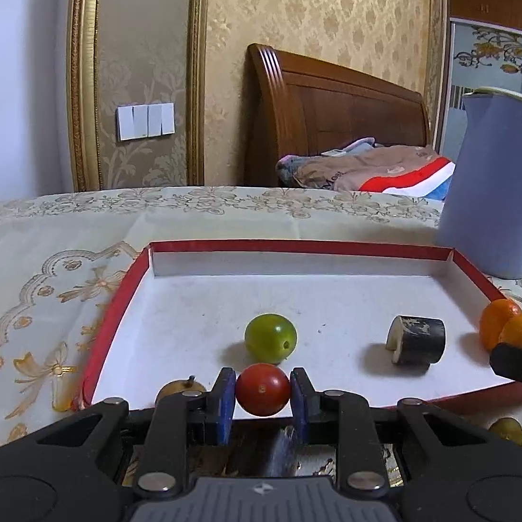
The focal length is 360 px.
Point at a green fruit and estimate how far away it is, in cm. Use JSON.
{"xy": [270, 337], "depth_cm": 22.8}
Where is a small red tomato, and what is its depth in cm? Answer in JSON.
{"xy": [262, 388], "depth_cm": 13.6}
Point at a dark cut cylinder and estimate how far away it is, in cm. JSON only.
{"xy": [416, 340], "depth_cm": 22.5}
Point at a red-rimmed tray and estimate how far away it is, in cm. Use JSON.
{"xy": [298, 247], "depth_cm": 33.5}
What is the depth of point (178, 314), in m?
0.28
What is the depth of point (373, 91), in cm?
162.0
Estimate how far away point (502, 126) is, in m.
0.32
